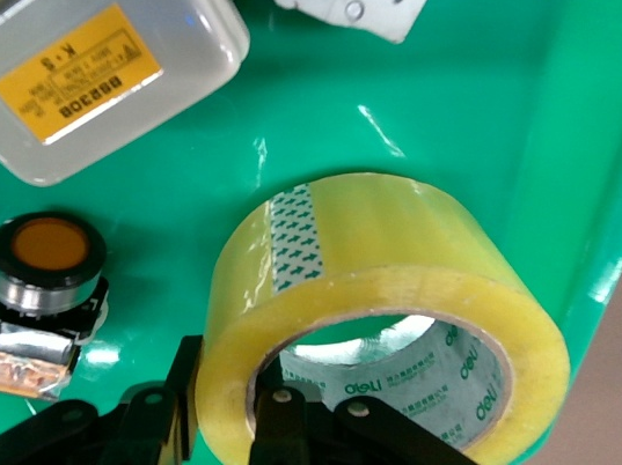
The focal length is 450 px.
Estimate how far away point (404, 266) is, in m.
0.11
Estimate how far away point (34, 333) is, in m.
0.15
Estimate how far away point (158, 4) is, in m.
0.08
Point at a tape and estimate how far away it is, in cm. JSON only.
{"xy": [374, 261], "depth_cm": 11.0}
